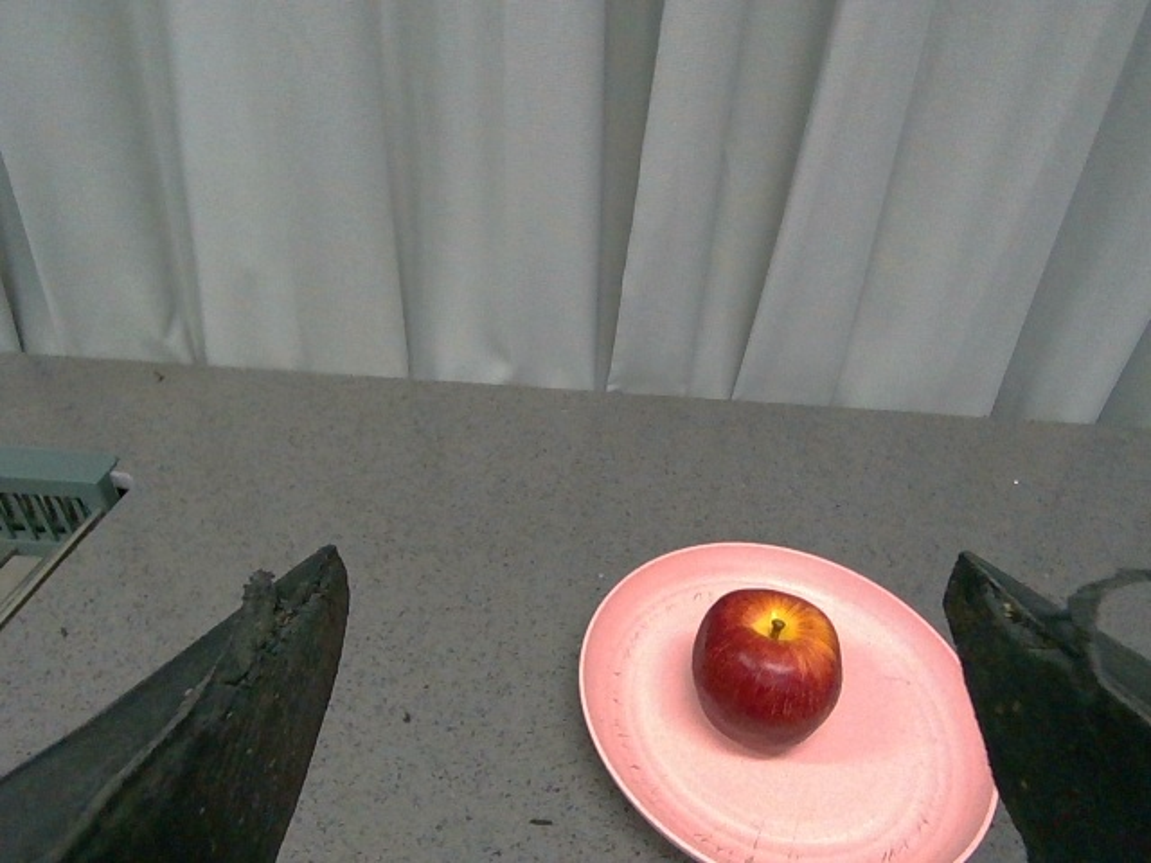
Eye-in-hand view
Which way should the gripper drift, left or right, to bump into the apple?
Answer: right
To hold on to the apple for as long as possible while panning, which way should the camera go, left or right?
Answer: right
